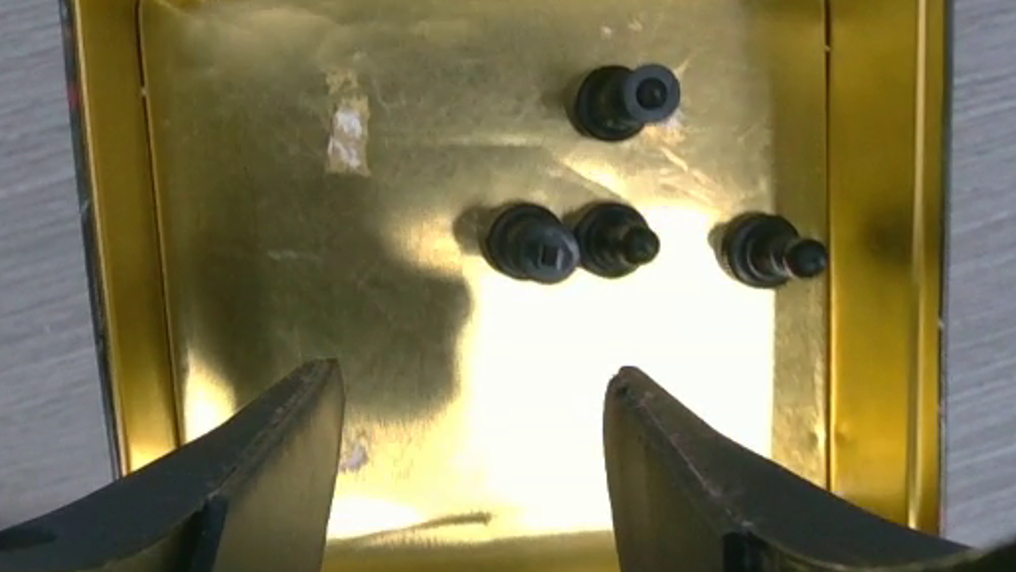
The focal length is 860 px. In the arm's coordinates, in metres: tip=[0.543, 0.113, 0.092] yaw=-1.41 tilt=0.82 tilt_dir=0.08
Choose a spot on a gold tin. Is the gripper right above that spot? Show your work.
Gold tin: at (335, 42)
Going straight down, the gripper lands at: (447, 335)
Offset right in the picture ≈ -0.027 m
Offset up in the picture ≈ 0.072 m
Picture right, in the arm's axes = (cos(yaw), sin(yaw)) = (cos(-1.41), sin(-1.41)) = (0.160, -0.987)
Picture up, in the arm's axes = (-sin(yaw), cos(yaw)) = (0.987, 0.160)
Move = offset right * picture right + offset up * picture up = -0.027 * (0.160, -0.987) + 0.072 * (0.987, 0.160) = (0.067, 0.038) m
Target = tip + move = (0.543, 0.113) + (0.067, 0.038) = (0.610, 0.151) m
Length of the move = sqrt(0.067^2 + 0.038^2) = 0.077 m
Lined up (within 0.02 m)? 0.077 >= 0.02, so no
